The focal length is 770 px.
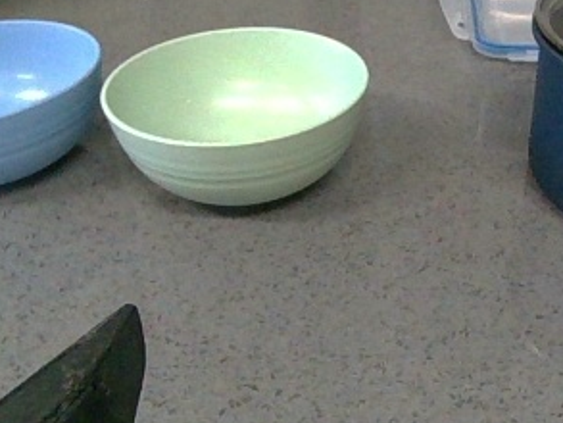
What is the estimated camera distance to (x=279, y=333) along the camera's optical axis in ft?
1.043

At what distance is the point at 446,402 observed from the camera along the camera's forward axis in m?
0.281

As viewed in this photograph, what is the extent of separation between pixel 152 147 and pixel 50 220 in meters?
0.082

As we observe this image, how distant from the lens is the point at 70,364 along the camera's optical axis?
90 millimetres

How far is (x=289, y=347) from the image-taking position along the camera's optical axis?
1.022ft

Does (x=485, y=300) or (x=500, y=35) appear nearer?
(x=485, y=300)

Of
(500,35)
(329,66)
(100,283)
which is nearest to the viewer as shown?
(100,283)

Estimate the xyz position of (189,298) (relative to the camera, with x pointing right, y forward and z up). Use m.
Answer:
(-0.039, 0.341, -0.037)

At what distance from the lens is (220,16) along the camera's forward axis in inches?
24.64

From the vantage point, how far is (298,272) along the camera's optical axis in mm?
349

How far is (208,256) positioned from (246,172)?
0.045m

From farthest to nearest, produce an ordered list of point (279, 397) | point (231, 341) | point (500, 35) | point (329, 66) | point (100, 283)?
point (500, 35), point (329, 66), point (100, 283), point (231, 341), point (279, 397)

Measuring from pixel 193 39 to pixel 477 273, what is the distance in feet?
0.697

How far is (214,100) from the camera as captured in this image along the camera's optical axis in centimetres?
44.5

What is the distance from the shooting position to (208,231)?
38.0 cm

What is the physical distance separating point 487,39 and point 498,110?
0.086 meters

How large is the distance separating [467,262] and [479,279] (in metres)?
0.012

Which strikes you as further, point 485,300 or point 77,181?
point 77,181

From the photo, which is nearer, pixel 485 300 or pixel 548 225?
pixel 485 300

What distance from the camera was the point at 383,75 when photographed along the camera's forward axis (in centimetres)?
51.2

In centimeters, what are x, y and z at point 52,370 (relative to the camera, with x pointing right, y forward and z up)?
(-2.5, 9.0, -1.7)

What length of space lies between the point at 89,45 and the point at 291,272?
0.194m

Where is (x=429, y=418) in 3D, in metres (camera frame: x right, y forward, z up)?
(0.053, 0.276, -0.074)
